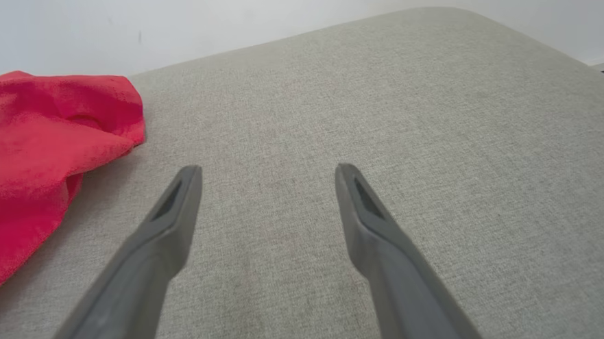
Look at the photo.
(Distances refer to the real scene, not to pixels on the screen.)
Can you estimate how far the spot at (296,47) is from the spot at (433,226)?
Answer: approximately 249 mm
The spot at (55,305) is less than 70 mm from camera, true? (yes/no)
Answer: no
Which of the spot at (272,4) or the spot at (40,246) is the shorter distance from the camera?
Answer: the spot at (40,246)
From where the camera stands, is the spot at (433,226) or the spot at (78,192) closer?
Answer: the spot at (433,226)
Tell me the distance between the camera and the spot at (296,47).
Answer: approximately 354 mm
